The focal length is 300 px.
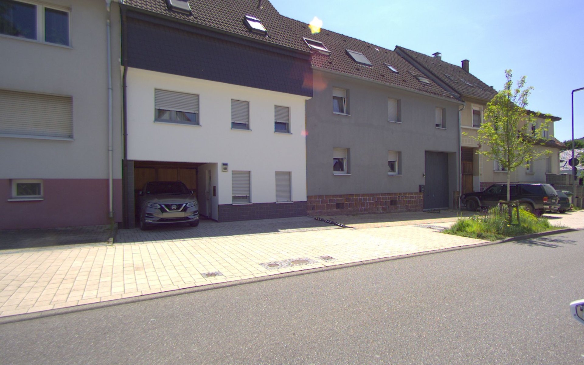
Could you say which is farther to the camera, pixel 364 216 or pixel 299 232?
pixel 364 216

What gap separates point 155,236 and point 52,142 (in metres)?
4.40

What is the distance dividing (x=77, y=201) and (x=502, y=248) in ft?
39.8

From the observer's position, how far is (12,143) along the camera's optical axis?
8517 millimetres

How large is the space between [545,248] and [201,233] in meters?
9.24

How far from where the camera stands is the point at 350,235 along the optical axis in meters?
8.78

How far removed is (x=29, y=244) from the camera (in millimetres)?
6759

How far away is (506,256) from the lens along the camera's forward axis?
6.68m

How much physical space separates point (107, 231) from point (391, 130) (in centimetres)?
1400

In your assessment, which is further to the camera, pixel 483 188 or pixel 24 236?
pixel 483 188

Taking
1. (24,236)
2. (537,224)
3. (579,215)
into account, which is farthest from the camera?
(579,215)

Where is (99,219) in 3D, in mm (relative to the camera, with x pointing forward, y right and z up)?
(9560, -6226, -1075)

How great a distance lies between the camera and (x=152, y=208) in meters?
9.23

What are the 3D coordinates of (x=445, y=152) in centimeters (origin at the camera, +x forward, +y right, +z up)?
(2001, 1008, 209)

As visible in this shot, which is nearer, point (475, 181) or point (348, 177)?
point (348, 177)

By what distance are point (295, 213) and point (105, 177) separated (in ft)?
24.0

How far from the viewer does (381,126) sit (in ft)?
52.8

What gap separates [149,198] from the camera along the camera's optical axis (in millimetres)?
10956

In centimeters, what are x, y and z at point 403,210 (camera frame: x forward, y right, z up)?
(1704, 623, -138)

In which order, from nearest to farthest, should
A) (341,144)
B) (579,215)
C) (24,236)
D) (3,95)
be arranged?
(24,236)
(3,95)
(341,144)
(579,215)

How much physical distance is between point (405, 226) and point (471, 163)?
14.0m

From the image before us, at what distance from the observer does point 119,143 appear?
991 centimetres

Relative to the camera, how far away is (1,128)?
8.60m
